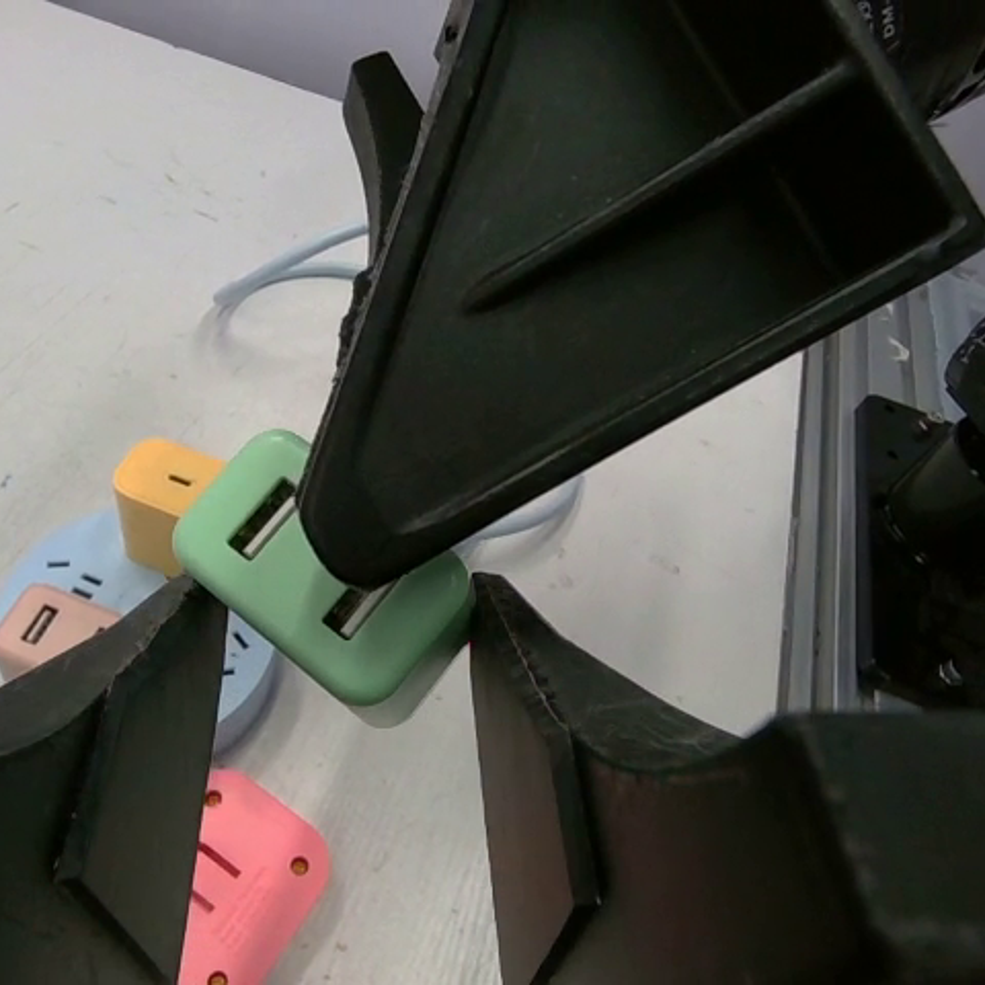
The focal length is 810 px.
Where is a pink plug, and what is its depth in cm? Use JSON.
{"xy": [263, 860], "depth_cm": 25.5}
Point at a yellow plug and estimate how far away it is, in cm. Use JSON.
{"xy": [159, 481], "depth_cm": 27.2}
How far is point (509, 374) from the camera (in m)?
0.094
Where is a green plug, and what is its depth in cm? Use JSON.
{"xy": [378, 647], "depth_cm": 11.2}
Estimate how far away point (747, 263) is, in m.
0.096
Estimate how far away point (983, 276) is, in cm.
58.4
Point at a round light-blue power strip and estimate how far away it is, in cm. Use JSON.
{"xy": [81, 559], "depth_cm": 29.7}
